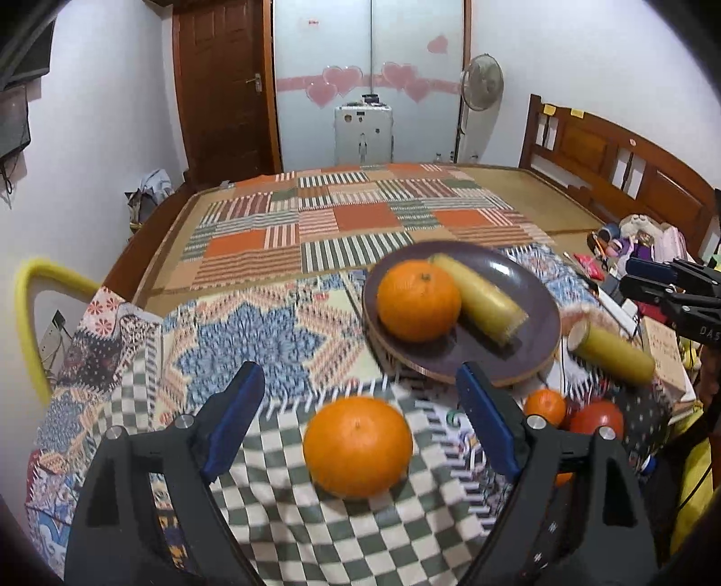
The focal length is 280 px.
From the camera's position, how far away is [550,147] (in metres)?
1.174

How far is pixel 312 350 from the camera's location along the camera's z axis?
23.5 cm

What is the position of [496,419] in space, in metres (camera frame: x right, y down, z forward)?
(0.042, 0.040, 0.071)

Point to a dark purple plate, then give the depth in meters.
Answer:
(518,280), 0.272 meters

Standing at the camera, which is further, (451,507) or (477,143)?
(477,143)

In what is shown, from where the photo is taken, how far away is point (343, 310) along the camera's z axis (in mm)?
272

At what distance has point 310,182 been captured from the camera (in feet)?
3.500

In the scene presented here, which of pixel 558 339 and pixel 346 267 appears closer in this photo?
pixel 558 339

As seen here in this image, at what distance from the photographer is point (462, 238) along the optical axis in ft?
2.406

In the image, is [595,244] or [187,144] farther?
[187,144]

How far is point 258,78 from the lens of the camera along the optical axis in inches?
69.84

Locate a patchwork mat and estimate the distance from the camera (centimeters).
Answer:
[352,217], 82.1 centimeters

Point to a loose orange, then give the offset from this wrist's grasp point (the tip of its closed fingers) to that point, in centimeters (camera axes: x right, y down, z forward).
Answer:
(358, 446), offset (-0.1, 4.4, -0.6)

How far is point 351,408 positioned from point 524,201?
120.2 centimetres

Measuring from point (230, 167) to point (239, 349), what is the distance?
2622 mm

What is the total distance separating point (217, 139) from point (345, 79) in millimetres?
1316

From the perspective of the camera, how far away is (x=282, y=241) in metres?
0.721

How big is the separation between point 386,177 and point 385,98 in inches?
44.44

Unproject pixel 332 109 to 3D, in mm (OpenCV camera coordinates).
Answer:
(-208, -1316, 1698)

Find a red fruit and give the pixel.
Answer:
(597, 417)

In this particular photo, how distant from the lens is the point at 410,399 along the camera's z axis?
0.196 m
